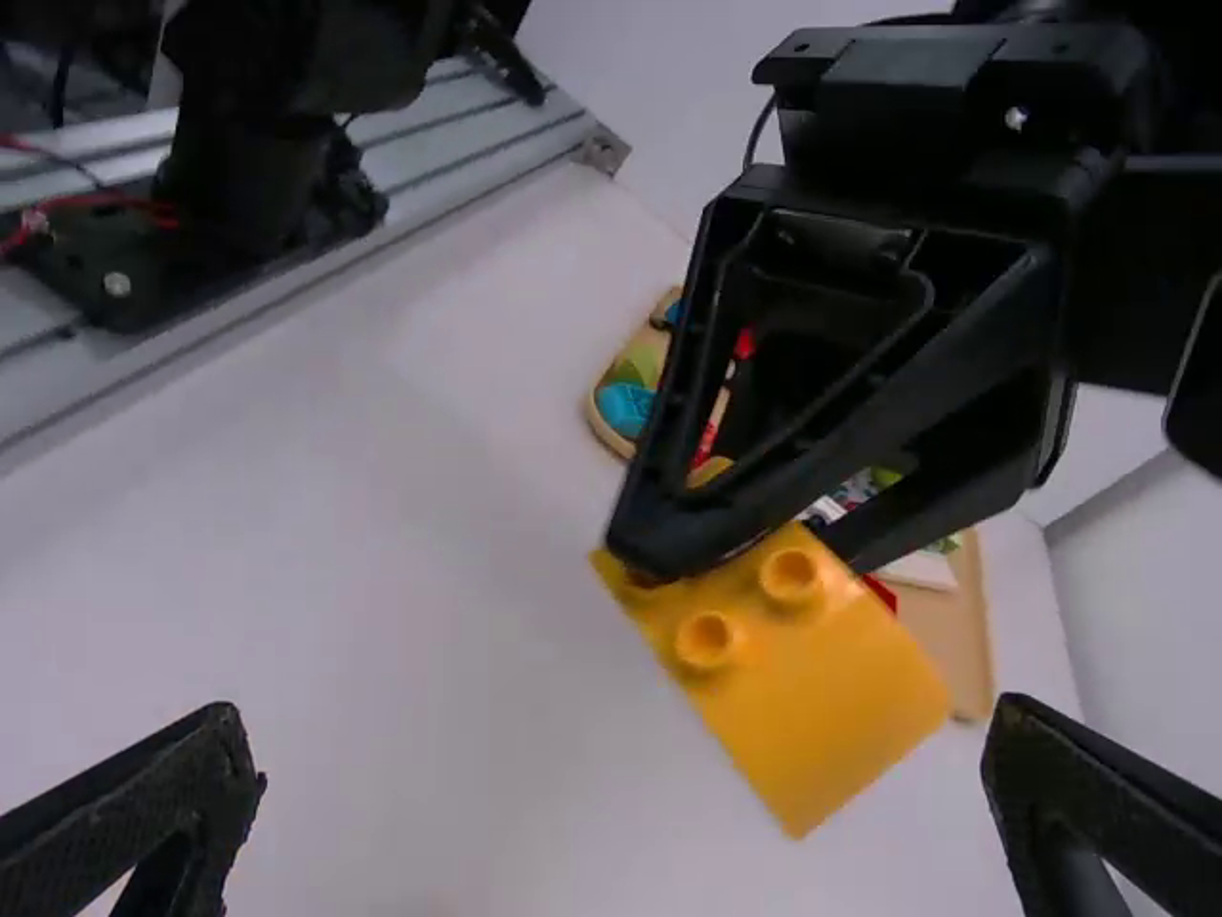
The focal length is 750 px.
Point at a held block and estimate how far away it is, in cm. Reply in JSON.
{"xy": [812, 679], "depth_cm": 10.8}
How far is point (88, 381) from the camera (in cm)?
29.8
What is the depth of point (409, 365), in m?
0.446
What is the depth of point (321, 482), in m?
0.363
